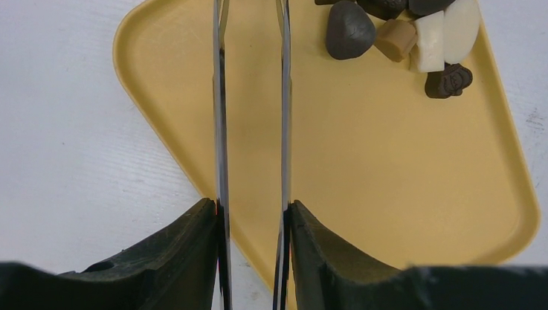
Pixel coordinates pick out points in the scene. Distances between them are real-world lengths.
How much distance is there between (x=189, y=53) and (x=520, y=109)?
0.818ft

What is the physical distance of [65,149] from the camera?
223 mm

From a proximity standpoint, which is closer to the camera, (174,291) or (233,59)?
(174,291)

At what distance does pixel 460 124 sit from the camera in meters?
0.25

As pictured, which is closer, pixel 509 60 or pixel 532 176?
pixel 509 60

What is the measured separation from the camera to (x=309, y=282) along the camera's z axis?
77 millimetres

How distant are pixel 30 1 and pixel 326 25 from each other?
18.8 centimetres

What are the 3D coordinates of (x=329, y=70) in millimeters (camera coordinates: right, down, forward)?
(38, -58, 227)

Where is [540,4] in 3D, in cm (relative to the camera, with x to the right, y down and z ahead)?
(18.5, -10.4, 23.2)

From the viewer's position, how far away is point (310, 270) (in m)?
0.08

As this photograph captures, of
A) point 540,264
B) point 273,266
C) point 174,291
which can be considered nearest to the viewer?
point 174,291

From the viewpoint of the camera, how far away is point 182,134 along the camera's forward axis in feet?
0.75

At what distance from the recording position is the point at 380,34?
212mm

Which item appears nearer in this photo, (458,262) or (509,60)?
(509,60)

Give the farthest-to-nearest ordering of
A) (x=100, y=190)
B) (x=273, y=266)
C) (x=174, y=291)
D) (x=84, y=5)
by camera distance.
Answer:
(x=273, y=266)
(x=100, y=190)
(x=84, y=5)
(x=174, y=291)

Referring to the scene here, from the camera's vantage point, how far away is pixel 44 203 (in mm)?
232

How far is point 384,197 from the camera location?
0.26 metres

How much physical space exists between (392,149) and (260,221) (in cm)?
11.6

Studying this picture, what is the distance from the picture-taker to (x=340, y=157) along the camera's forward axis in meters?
0.24

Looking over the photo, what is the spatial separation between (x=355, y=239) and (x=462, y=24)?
0.564ft

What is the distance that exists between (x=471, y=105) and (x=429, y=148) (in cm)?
4.2

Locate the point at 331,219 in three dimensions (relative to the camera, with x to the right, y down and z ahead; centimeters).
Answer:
(4.6, 5.2, 25.9)

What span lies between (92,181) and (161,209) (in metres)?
0.05
